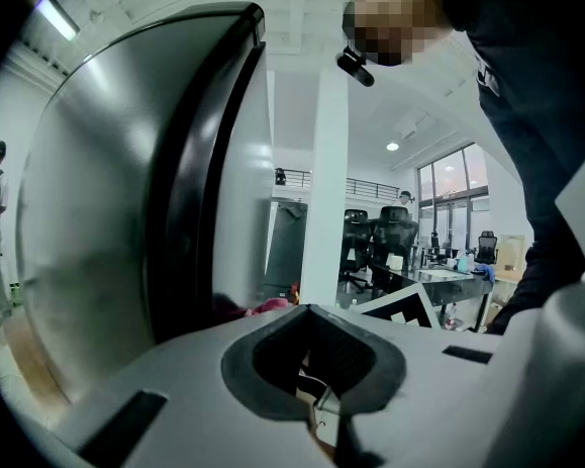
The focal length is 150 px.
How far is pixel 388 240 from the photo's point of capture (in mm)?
1494

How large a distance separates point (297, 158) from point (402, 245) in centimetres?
631.2

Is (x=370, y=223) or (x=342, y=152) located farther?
(x=370, y=223)

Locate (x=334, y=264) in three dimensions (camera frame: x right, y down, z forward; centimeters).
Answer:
(26.1, 18.9, 90.9)

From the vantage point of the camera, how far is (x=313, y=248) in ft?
2.96

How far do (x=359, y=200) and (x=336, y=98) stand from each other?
20.586ft

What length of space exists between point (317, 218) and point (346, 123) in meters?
0.72

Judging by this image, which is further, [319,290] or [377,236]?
[377,236]

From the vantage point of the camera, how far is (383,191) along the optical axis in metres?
6.42

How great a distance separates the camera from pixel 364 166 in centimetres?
639.5

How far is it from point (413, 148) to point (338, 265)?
698.8cm

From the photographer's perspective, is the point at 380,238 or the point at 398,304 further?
the point at 380,238

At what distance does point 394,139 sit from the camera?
4.68 m

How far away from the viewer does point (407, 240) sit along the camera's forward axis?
4.496 feet

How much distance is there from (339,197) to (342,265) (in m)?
1.41

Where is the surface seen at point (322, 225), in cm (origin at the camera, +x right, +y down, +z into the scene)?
(18.2, -4.9, 89.6)

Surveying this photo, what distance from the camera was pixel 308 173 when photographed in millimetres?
6751

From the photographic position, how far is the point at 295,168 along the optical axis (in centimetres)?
663.0

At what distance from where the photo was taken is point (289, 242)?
135.4 centimetres

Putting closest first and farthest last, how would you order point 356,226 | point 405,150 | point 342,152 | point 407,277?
point 407,277, point 342,152, point 356,226, point 405,150

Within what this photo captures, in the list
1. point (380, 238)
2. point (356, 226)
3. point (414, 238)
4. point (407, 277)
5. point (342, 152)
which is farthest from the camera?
point (356, 226)

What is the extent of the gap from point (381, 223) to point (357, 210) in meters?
0.39

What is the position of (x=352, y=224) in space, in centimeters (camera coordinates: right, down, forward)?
(78.2, -11.9, 190.1)
